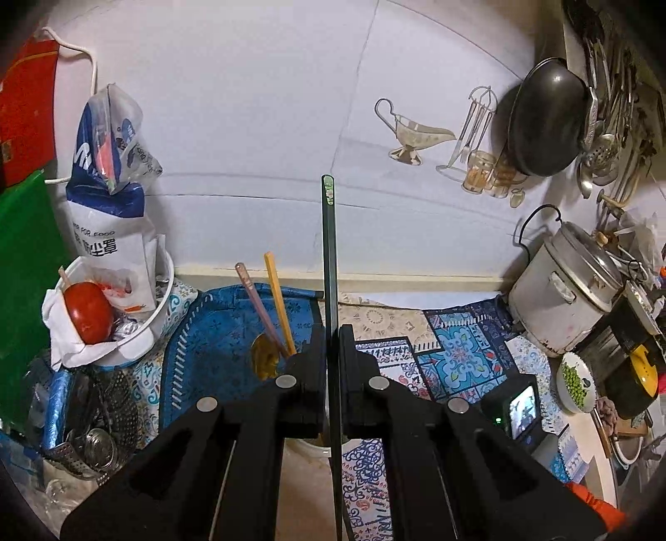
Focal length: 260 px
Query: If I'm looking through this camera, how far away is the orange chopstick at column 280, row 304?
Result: 20.6 centimetres.
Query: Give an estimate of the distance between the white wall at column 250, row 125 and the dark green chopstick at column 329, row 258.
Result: 22.4 centimetres.
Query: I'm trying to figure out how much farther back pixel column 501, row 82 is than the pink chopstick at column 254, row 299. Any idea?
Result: 4.7 centimetres.
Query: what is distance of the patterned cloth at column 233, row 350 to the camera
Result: 33.2 centimetres.
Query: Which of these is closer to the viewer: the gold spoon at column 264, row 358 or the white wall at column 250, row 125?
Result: The gold spoon.
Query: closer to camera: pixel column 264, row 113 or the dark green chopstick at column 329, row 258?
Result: The dark green chopstick at column 329, row 258.
